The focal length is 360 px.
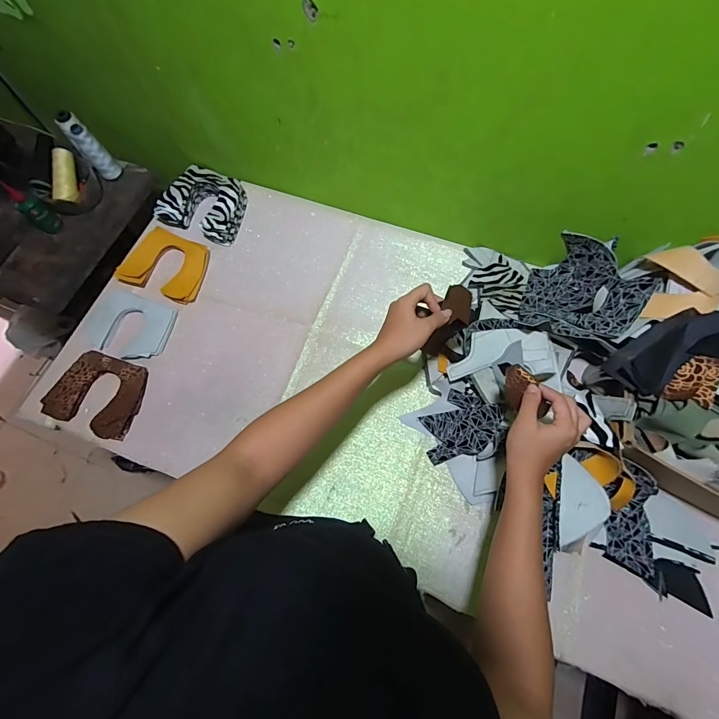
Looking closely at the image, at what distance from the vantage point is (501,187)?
1.970 ft

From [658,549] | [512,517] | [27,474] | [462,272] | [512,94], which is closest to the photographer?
[512,517]

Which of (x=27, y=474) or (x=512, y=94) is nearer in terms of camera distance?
(x=512, y=94)

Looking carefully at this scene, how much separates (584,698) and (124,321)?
62.98 inches

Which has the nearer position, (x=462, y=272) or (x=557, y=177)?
(x=557, y=177)

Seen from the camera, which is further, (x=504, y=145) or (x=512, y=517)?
(x=504, y=145)

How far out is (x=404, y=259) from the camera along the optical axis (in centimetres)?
72.3

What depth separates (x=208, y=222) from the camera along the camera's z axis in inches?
28.35

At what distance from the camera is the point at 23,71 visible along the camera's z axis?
0.77 metres

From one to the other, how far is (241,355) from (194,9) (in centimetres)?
51.7

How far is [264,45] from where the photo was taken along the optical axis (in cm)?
52.1

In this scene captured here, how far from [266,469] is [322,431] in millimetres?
74

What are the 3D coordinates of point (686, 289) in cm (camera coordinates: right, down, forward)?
(45.4, -9.7, 49.9)

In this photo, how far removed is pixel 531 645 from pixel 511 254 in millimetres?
614

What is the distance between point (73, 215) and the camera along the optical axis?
784 millimetres

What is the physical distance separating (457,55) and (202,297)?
0.57 meters

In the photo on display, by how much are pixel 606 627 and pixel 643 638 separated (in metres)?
0.05

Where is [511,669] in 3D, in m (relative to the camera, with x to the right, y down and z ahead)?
(0.141, 0.287, 0.332)

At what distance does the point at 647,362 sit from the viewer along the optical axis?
0.48 metres

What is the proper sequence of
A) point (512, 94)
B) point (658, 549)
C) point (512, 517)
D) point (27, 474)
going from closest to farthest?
point (512, 517)
point (512, 94)
point (658, 549)
point (27, 474)

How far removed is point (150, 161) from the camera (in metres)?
0.83

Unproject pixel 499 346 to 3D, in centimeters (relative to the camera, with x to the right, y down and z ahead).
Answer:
(23.0, -2.1, 58.8)

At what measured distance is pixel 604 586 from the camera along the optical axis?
20.46 inches
